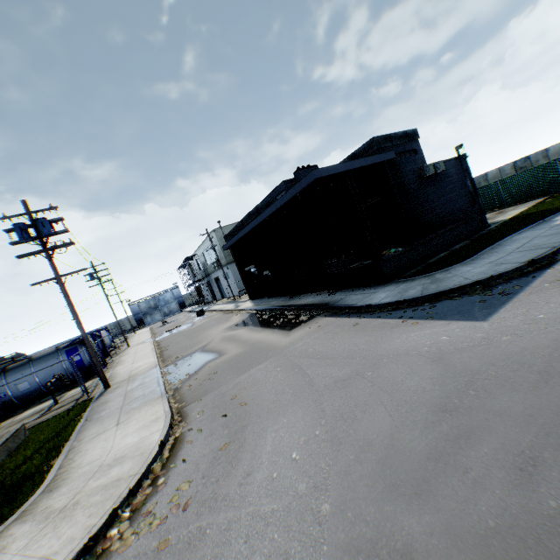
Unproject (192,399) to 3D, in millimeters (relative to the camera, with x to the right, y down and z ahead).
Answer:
(-2765, 3756, 8805)

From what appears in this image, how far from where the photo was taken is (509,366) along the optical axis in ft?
15.5

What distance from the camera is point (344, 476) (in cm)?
384

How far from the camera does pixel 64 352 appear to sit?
19781 mm

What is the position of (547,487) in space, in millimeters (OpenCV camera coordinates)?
(2663, 2070, 2789)

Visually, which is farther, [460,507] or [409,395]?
[409,395]

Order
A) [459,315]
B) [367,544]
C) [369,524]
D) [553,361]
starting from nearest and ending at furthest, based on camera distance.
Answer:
[367,544]
[369,524]
[553,361]
[459,315]

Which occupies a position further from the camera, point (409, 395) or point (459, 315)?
point (459, 315)

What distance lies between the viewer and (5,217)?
13.1m

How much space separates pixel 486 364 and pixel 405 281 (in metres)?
7.50

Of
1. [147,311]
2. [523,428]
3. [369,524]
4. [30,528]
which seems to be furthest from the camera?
[147,311]

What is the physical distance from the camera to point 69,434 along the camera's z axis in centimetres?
963

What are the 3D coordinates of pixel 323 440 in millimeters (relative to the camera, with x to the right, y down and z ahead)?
(726, 2690, 4691)

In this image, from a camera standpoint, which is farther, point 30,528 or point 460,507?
point 30,528

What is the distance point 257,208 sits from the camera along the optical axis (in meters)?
20.5

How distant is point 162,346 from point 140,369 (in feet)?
24.5

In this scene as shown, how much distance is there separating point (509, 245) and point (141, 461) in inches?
564

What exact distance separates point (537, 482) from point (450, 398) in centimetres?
165

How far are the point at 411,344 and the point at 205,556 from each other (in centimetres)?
561

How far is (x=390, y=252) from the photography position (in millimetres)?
15484

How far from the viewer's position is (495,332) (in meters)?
5.89

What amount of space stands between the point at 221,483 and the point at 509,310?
716 cm

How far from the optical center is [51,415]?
43.3 feet
